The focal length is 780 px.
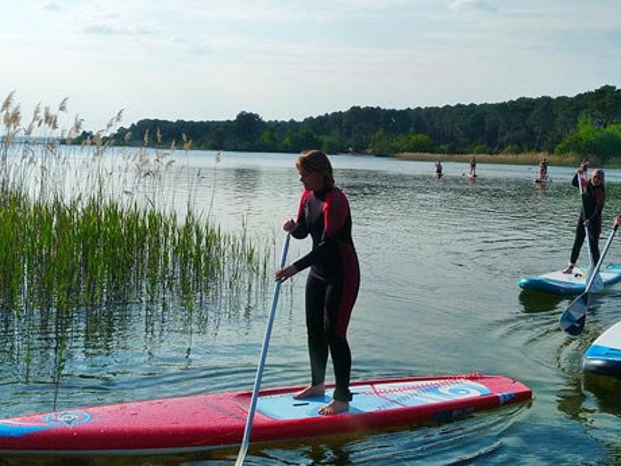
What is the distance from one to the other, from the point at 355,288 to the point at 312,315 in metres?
0.48

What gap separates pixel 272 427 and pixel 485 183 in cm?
4559

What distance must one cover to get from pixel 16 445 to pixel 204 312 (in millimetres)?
5421

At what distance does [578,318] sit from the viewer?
973 cm

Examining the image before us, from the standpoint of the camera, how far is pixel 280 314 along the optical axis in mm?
11804

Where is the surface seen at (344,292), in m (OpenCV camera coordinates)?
(0.29, 0.50, 6.58)

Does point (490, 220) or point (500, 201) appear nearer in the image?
point (490, 220)

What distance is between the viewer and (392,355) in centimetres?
949

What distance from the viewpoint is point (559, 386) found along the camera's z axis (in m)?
8.37

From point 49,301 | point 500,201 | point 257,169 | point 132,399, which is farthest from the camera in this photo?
point 257,169

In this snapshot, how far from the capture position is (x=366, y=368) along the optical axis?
8.99 metres

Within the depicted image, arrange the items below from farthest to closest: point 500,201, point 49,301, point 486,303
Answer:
point 500,201 > point 486,303 > point 49,301

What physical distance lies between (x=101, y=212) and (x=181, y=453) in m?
6.25

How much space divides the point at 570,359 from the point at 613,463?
3.23 m

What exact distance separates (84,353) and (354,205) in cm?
2189

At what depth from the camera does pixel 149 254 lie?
12329 mm

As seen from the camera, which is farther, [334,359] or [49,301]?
[49,301]

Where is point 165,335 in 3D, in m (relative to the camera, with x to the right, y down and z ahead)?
(-1.80, 1.27, 10.07)

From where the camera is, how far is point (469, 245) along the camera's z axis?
19.5 metres

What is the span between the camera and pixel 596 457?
6.46 m

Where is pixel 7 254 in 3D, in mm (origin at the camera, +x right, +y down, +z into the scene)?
(-3723, 252, 10047)

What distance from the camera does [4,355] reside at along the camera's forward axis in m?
8.75

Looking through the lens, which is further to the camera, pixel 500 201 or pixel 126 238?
pixel 500 201
